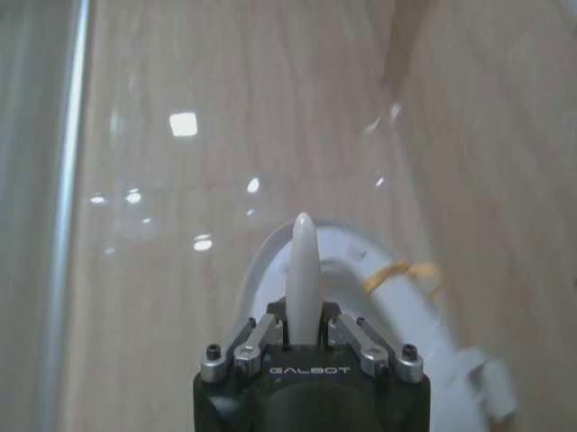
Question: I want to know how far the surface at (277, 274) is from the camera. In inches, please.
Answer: Its depth is about 21.0 in.

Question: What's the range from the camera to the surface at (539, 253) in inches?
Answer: I'd estimate 25.1 in.

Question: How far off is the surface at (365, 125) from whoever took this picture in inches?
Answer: 43.0 in from the camera.

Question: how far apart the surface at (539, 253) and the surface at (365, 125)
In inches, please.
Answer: About 24.5 in apart.

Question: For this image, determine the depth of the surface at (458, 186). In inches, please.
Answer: About 33.4 in from the camera.

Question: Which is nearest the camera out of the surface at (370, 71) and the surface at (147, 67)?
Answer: That would be the surface at (147, 67).

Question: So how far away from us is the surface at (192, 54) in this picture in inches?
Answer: Depth: 42.0 in.

